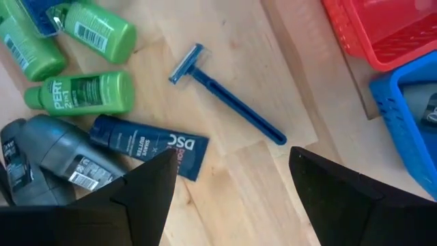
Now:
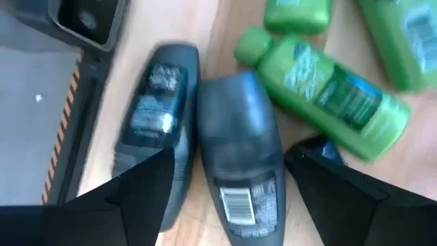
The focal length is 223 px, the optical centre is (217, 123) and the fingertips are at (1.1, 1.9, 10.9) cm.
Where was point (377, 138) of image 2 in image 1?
[110, 101]
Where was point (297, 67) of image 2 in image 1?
[54, 95]
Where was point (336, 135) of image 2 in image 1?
[99, 112]
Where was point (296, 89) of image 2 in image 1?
[62, 106]
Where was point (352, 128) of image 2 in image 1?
[98, 104]
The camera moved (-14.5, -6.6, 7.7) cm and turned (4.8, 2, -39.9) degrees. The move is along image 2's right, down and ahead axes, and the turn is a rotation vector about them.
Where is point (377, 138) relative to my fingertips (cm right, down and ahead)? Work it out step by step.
In image 1: (110, 101)
Lens distortion: small
Corrected for the turn = (110, 101) rotated by (-4.8, -2, 39.9) degrees = (136, 52)
Shift in x = 136 − 377 = -241 px
Pixels from centre = 136 − 217 = -81 px
Depth = (focal length × move right − pixels from centre × move ahead) / shift = (223 × (-14.5) − (-81) × 7.7) / (-241) = (-3233.5 − (-623.7)) / (-241) = -2609.8 / (-241) = 10.8 cm
Right of the camera ≈ 7.9 cm
Down from the camera ≈ 0.7 cm
Offset = (right, down, depth) − fingertips = (7.9, 0.7, 10.8) − (1.1, 1.9, 10.9) = (6.8, -1.2, -0.1) cm
If I closed now, would that point be between the fingertips? no
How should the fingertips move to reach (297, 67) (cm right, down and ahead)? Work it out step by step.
In image 1: (54, 95)
Lens distortion: small
Corrected for the turn = (54, 95) rotated by (-4.8, -2, 39.9) degrees = (97, 12)
Shift in x = 97 − 297 = -200 px
Pixels from centre = 97 − 217 = -120 px
Depth = (focal length × move right − pixels from centre × move ahead) / shift = (223 × (-14.5) − (-120) × 7.7) / (-200) = (-3233.5 − (-924)) / (-200) = -2309.5 / (-200) = 11.5 cm
Right of the camera = (x − centre x) × depth / focal length = (297 − 217) × 11.5 / 223 = 4.1 cm
Down from the camera = (y − centre y) × depth / focal length = (67 − 123) × 11.5 / 223 = -2.9 cm
Offset = (right, down, depth) − fingertips = (4.1, -2.9, 11.5) − (1.1, 1.9, 10.9) = (3.0, -4.8, 0.6) cm
If I closed now, would that point be between the fingertips? no
